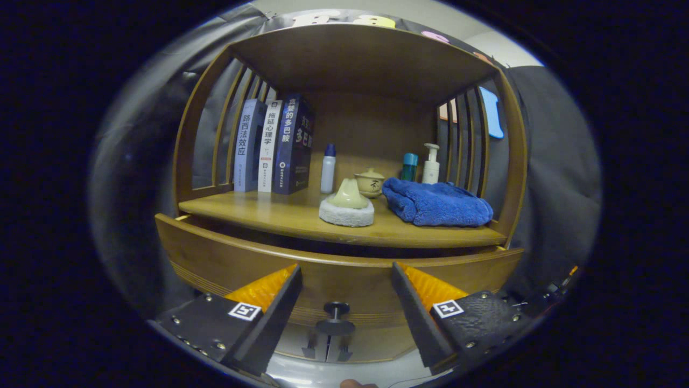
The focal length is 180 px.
[request] Need the farther of the folded blue towel @ <436, 202> and the lidded ceramic cup @ <369, 182> from the camera. Answer in a sentence.
[reply] The lidded ceramic cup sits farther back.
[request] Camera distance of the pale cone handle @ <346, 207>? Tell me briefly.
[reply] Roughly 8.6 inches from the viewpoint.
[request] I want to know how far the lidded ceramic cup @ <369, 182> is from the blue cap @ <330, 150>. Tell me briefly.
[reply] 5.2 inches
[request] At what distance from the camera does the white pump bottle @ <430, 164> appear? Tell me briefly.
[reply] Close to 16.9 inches.
